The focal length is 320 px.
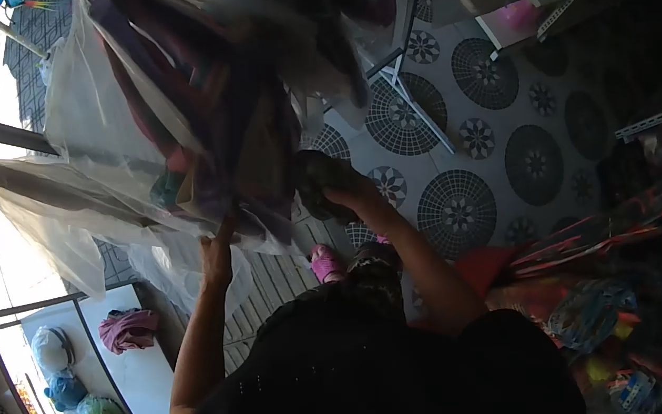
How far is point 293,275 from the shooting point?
1375 mm

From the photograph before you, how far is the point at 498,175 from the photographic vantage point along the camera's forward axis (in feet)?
4.372

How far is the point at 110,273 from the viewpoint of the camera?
1.579 m

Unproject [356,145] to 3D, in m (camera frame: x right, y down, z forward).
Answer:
(0.108, -0.255, 1.325)

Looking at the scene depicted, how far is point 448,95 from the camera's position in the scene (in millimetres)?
1351

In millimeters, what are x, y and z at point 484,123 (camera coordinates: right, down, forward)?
(731, -369, 1349)

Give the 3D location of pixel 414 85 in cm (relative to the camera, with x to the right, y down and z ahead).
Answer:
(38.7, -53.1, 134.1)

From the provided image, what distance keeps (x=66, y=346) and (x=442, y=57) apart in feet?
7.056

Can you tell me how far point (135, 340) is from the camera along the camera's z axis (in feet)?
4.333

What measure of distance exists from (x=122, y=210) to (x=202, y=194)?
112 mm

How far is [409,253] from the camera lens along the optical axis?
18.02 inches

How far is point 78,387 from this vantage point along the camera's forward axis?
37.05 inches

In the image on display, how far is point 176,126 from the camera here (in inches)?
12.63

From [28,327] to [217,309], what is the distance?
1.496m

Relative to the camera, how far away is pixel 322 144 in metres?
1.307
